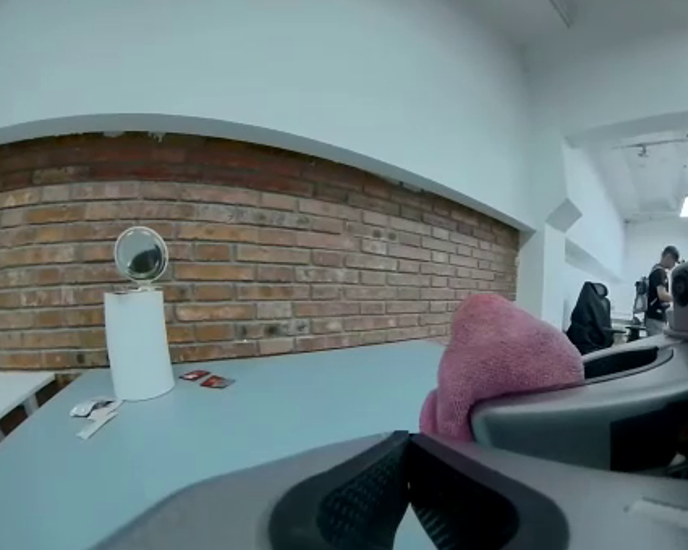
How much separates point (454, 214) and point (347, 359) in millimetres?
898

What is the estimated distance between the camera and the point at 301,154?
0.862m

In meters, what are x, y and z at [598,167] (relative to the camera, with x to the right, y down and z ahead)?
(3.362, -1.720, 2.172)

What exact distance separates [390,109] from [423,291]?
76.6 cm

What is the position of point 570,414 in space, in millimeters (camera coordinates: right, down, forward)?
(67, 42, 46)

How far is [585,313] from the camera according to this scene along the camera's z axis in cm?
156.6

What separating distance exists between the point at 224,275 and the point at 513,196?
148.9 centimetres

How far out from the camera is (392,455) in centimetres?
7.8

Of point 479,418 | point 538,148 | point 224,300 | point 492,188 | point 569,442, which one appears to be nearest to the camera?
point 569,442

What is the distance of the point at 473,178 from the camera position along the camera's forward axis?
103.9 cm

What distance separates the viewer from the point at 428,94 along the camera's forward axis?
3.097ft

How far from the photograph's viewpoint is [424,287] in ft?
3.469

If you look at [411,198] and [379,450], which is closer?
[379,450]

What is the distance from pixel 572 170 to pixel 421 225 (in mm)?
1321

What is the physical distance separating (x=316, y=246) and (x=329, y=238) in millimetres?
57

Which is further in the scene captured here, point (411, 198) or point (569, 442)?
point (411, 198)

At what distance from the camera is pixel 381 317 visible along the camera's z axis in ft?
3.136

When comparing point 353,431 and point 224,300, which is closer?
point 353,431

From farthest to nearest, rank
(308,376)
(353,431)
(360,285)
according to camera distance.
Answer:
(360,285) → (308,376) → (353,431)

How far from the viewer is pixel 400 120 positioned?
2.863 feet

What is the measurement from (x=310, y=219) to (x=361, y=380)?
1.855 feet

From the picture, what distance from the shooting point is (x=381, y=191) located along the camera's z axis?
98.6 centimetres

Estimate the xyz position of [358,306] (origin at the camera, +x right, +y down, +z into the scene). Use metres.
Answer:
(0.053, 0.118, 0.920)
